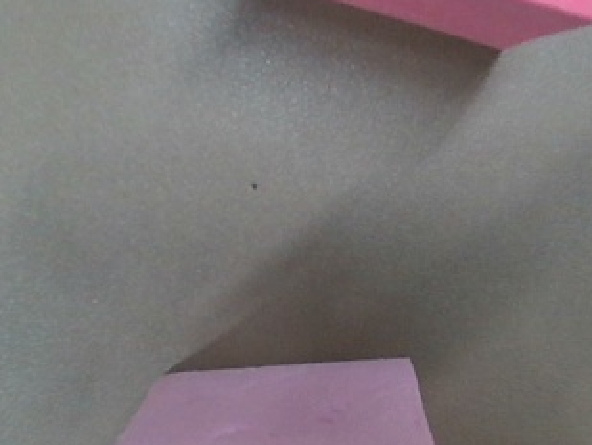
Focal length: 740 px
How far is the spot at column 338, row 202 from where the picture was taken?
Around 0.168 meters.
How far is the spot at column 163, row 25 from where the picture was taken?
Around 0.164 meters.
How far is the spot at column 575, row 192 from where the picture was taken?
Around 0.164 meters.
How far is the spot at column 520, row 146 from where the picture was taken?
Around 0.164 meters.
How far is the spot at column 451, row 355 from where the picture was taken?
Around 0.172 meters.
